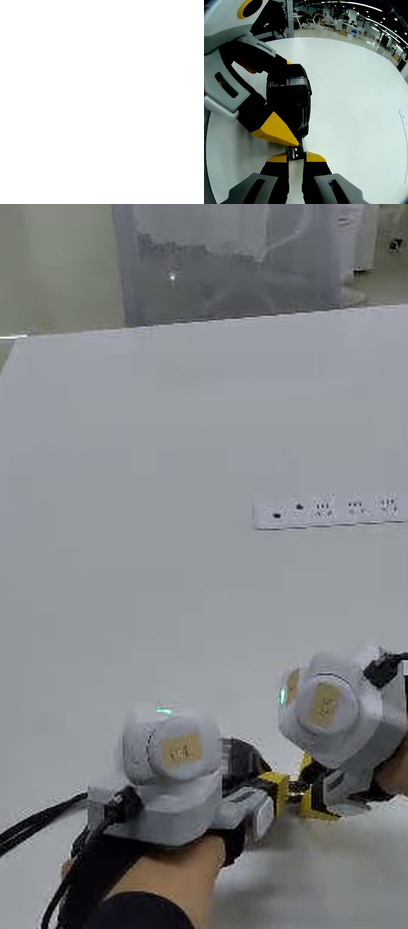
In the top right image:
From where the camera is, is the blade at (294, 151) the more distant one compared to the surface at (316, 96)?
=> no
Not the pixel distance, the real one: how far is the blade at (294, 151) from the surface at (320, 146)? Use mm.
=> 47 mm
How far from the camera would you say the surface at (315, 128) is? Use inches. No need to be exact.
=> 6 in
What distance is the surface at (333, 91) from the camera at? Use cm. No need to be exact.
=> 18 cm
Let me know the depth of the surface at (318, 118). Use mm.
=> 151 mm
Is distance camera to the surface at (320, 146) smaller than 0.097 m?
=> no
